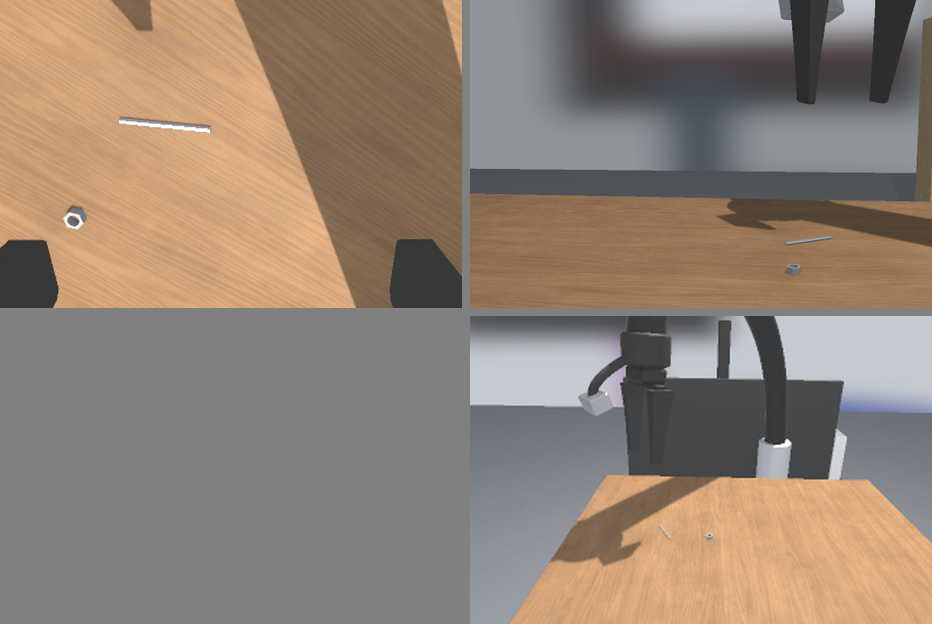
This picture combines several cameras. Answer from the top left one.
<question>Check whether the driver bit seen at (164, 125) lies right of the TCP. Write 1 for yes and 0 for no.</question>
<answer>0</answer>
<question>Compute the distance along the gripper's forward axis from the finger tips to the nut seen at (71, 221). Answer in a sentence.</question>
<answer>The approach depth from the fingertips to the nut seen at (71, 221) is about 117 mm.</answer>
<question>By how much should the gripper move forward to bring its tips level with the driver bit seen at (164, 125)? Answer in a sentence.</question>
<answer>Only counting the approach direction, the driver bit seen at (164, 125) is forward of the fingertip plane by 119 mm.</answer>
